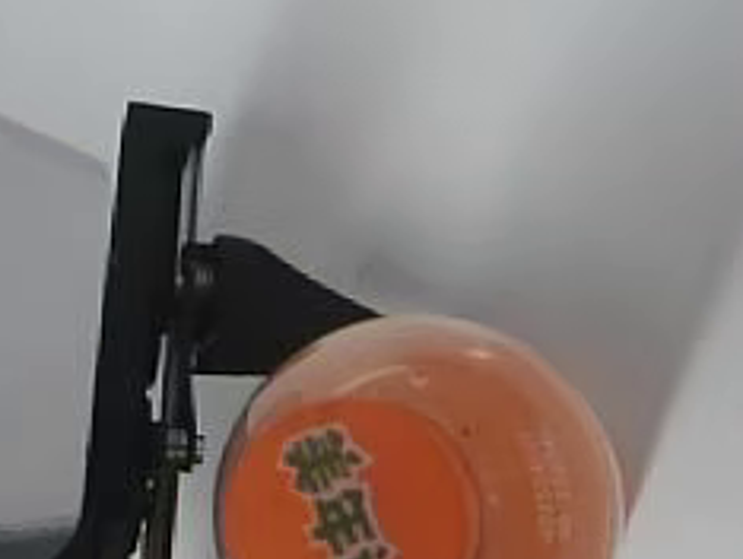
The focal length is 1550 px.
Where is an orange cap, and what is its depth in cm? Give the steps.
Pixel: (350, 516)
Endpoints: (220, 524), (477, 524)
Span in the image = 477 - 220 = 257 px
Real span: about 3.0 cm
Depth = focal length * real span / span in the image = 1550 * 3.0 / 257 = 18.1 cm
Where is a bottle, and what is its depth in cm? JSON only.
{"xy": [423, 490], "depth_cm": 17.5}
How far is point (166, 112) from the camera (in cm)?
34.0
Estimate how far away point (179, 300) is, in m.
0.329
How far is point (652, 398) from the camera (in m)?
0.405
